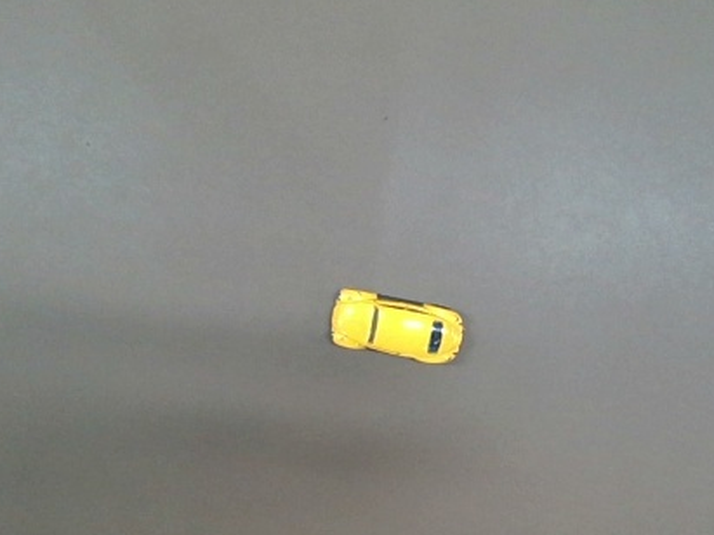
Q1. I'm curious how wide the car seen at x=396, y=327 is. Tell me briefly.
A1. The estimated width of the car seen at x=396, y=327 is 4.4cm.

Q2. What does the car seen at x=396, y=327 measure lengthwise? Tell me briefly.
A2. In the real world, the longest dimension of the car seen at x=396, y=327 is about 10.4cm.

